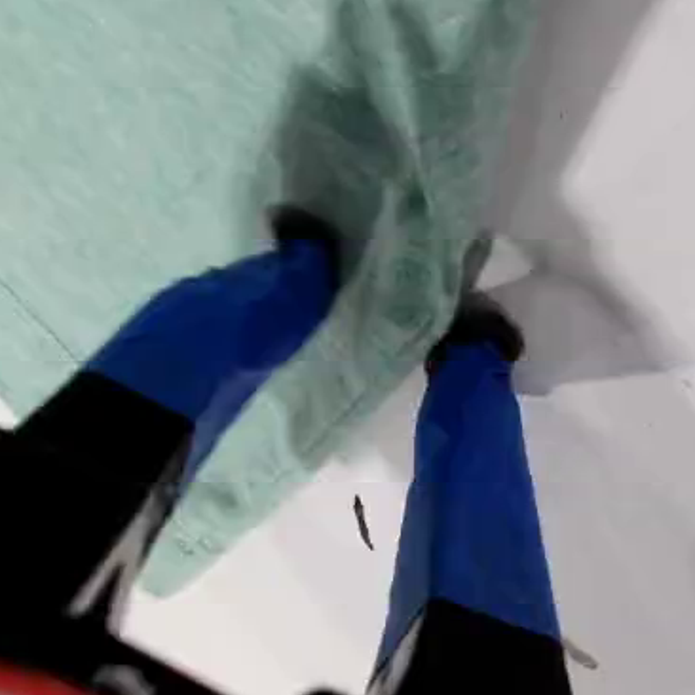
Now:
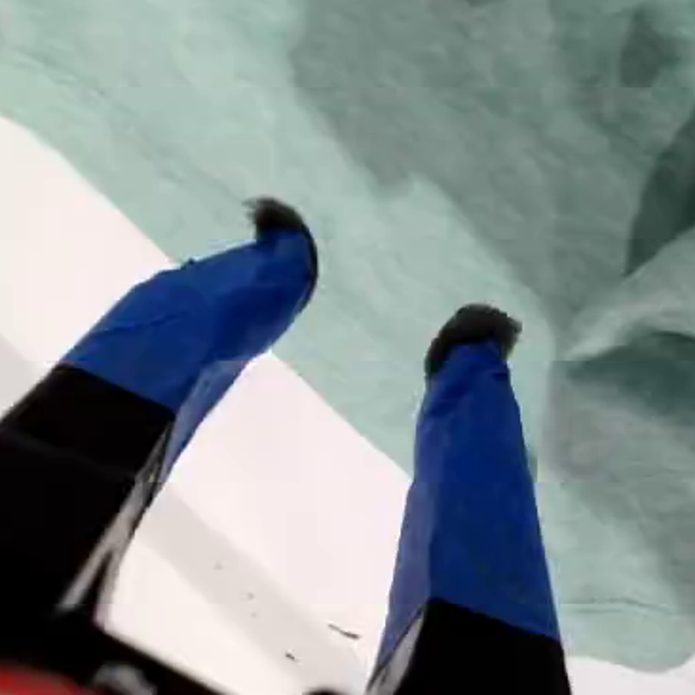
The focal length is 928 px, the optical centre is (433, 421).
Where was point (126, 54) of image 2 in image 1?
out of view
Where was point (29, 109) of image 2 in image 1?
out of view
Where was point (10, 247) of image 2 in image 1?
out of view
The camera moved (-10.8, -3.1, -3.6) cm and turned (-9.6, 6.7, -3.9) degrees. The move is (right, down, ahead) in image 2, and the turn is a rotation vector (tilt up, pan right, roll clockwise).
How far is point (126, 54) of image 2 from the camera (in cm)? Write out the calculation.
Same point in image 1: out of view, so can't triangulate
Estimated depth ≈ 22.8 cm
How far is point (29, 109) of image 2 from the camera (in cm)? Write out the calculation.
Same point in image 1: out of view, so can't triangulate
Estimated depth ≈ 25.4 cm
